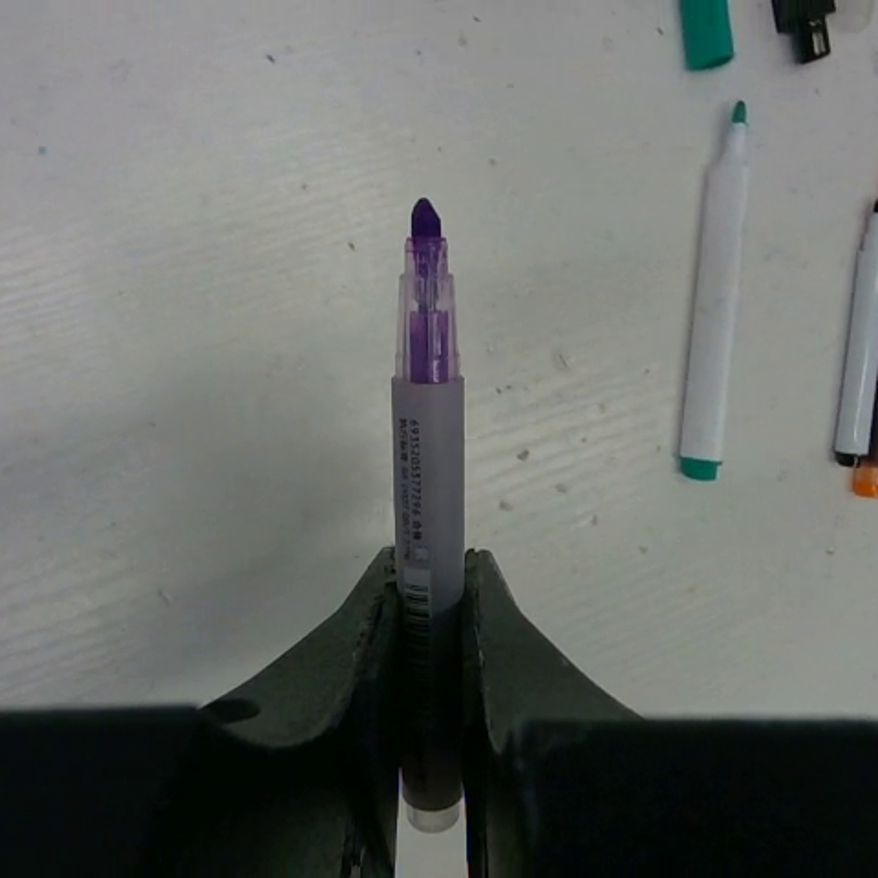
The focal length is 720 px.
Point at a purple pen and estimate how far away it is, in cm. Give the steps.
Pixel: (427, 383)
Edges: (396, 515), (463, 515)
Size in the image = 463 - 396 = 67 px
Real size ≈ 1.0 cm
Depth = focal length * real size / size in the image = 720 * 1.0 / 67 = 10.7 cm
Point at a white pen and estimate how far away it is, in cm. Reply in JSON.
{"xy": [866, 333], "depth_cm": 23.3}
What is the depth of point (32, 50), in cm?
15.4
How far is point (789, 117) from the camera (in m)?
0.218
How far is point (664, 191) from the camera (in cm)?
20.8
